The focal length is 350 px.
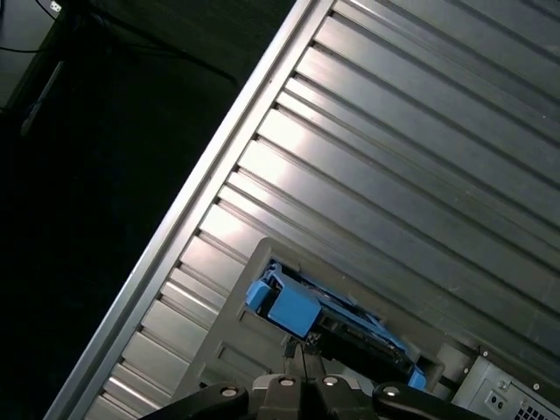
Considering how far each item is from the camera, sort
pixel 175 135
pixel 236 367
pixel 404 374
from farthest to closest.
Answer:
pixel 175 135 → pixel 236 367 → pixel 404 374

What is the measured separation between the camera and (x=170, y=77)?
1.16 m

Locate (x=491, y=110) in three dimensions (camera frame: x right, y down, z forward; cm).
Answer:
(22.5, -11.0, 36.5)

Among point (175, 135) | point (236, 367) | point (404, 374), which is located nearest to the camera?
point (404, 374)

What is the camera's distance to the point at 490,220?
1.190ft

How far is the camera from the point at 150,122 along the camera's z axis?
115.2cm

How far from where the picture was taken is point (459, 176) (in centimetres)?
36.4

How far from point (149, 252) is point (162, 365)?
11.9 centimetres

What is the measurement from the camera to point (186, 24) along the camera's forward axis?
1.17m

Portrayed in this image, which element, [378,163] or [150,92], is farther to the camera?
[150,92]

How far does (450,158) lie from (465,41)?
127mm

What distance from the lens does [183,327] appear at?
36.2 cm

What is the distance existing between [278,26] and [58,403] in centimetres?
116.5

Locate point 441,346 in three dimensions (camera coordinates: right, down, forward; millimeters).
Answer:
(169, 139, 359)

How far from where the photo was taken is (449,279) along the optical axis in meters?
0.36

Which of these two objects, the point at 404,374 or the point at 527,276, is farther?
the point at 527,276

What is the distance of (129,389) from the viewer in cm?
36.0

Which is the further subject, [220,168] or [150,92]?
[150,92]

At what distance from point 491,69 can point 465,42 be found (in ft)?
0.13

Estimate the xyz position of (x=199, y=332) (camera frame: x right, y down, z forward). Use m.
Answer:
(-0.084, 0.124, 0.361)

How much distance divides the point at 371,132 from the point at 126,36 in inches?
44.34

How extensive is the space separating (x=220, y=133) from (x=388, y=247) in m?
0.21

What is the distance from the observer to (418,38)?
14.47 inches
